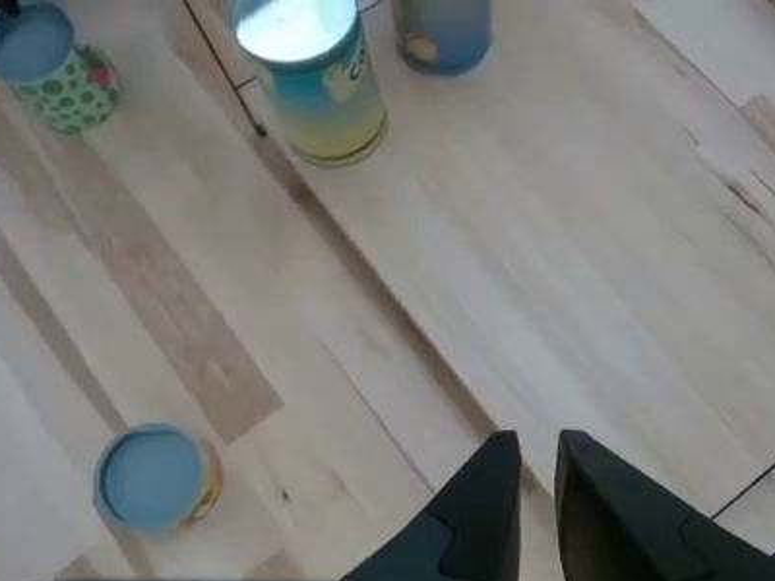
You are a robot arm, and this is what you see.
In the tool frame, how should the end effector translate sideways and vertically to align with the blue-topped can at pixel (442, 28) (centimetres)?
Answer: left 3.3 centimetres and up 10.7 centimetres
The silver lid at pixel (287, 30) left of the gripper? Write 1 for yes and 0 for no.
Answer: 1
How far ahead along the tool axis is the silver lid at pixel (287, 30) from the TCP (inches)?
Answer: approx. 10.6 inches
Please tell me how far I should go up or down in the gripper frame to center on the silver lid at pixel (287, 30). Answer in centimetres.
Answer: up 9.8 centimetres
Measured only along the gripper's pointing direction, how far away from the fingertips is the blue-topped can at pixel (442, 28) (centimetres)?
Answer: approx. 34.1 centimetres
